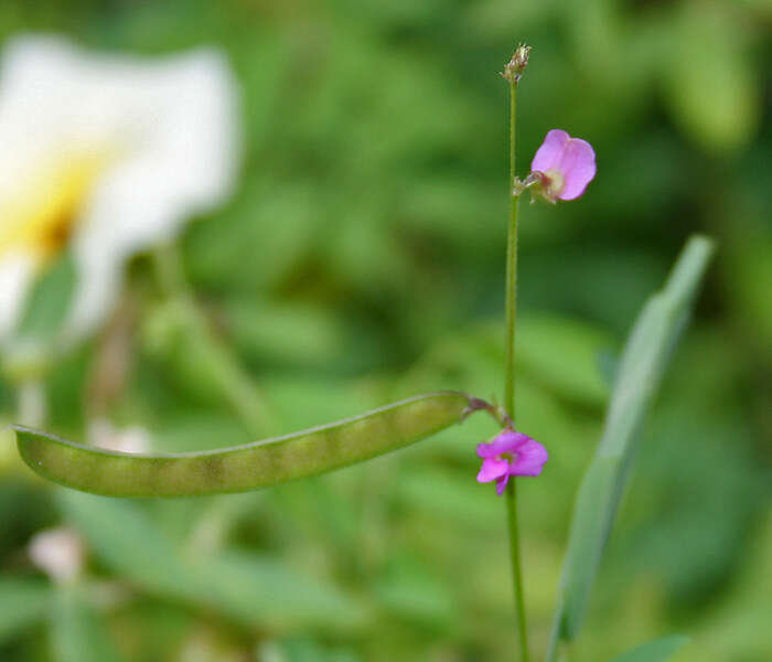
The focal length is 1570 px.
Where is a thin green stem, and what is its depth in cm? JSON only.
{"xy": [508, 398], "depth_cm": 16.1}
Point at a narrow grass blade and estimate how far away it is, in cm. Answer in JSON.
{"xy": [623, 433], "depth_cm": 17.2}
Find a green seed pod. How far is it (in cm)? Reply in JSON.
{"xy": [243, 458], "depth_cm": 15.3}
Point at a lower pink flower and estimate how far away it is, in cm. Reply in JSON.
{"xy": [510, 458], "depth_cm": 15.6}
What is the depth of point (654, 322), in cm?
18.0
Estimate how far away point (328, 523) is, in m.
0.256
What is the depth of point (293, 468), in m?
0.155
